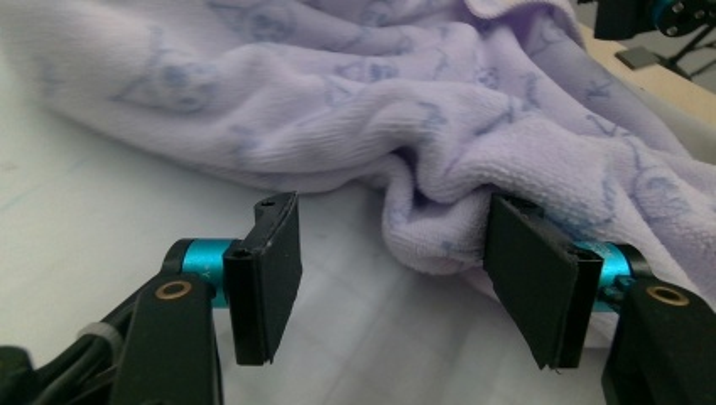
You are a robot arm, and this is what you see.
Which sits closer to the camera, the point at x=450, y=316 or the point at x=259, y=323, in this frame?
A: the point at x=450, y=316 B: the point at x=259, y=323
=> B
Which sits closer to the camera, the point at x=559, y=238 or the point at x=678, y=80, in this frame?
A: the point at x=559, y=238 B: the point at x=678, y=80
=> A
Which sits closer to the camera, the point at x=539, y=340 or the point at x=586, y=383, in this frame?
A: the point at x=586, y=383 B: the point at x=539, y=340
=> B
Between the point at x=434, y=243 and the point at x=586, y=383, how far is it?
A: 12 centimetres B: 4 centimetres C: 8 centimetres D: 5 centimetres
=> C
